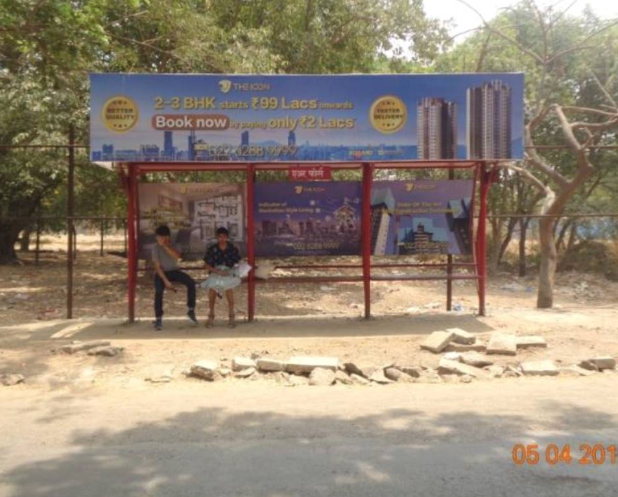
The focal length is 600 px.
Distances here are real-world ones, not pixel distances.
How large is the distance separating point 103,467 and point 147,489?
0.53m

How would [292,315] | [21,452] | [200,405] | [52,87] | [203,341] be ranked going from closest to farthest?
[21,452] < [200,405] < [203,341] < [292,315] < [52,87]

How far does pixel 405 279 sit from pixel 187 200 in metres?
3.85

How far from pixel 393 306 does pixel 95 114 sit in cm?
766

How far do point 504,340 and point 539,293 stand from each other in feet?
13.3

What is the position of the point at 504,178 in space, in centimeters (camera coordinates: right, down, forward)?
(558, -200, 1739)

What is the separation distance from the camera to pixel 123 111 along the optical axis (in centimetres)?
853

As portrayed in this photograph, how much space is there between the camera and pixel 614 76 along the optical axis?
15888 millimetres

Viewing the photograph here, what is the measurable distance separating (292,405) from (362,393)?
84 centimetres

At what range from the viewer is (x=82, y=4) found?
10.6 metres

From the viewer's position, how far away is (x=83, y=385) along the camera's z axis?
655 centimetres

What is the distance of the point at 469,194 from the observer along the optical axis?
33.5 feet

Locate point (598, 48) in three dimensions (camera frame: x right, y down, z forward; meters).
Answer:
(7.51, -5.18, 15.82)

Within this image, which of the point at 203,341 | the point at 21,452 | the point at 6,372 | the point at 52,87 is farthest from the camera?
the point at 52,87

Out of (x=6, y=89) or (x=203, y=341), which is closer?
(x=203, y=341)

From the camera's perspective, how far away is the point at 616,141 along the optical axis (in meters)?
16.1

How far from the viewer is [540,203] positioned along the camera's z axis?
59.1 feet

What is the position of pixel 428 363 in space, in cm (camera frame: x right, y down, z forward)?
(145, 141, 740)

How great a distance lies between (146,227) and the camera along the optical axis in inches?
384

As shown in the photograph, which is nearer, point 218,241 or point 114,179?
point 218,241

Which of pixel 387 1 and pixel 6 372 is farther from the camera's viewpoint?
pixel 387 1

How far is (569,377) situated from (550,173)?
5.17 metres

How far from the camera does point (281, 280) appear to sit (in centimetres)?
962
